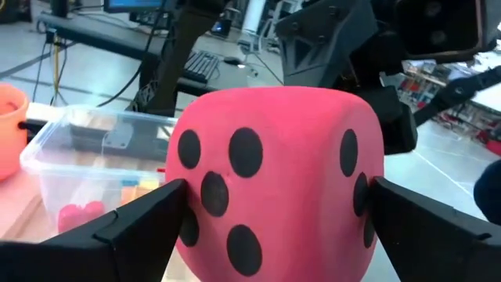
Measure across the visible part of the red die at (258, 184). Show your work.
Actual span ≈ 6.8 cm
Opposite edges: (189, 184), (366, 184)
Apparent span = 366 - 189 = 177 px
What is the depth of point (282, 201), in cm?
7.7
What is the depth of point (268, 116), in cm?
8.2
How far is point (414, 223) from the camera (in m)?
0.078
